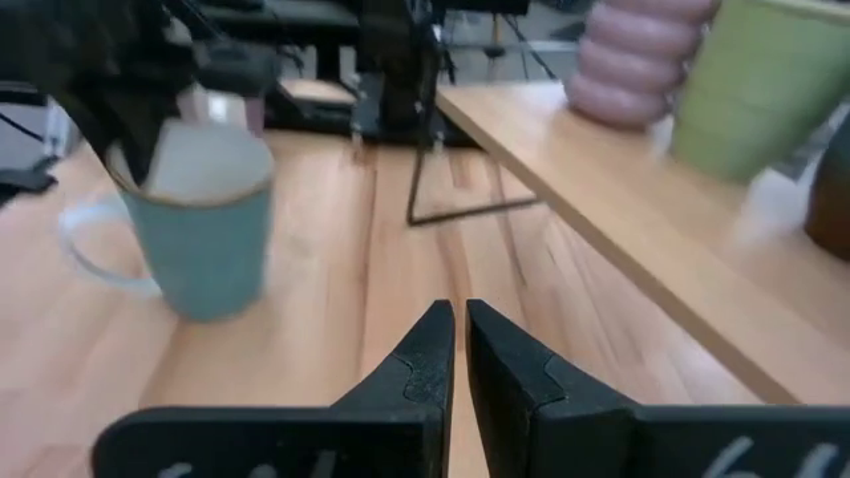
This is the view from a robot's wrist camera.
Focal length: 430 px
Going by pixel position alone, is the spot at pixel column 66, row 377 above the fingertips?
no
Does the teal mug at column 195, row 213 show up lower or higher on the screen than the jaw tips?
higher
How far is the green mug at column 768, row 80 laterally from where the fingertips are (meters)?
right by 0.186 meters
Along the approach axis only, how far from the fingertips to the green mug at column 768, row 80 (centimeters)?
about 16.2 centimeters
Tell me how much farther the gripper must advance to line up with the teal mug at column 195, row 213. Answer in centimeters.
about 14.8 centimeters
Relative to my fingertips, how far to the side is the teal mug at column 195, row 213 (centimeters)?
left by 14.4 centimeters
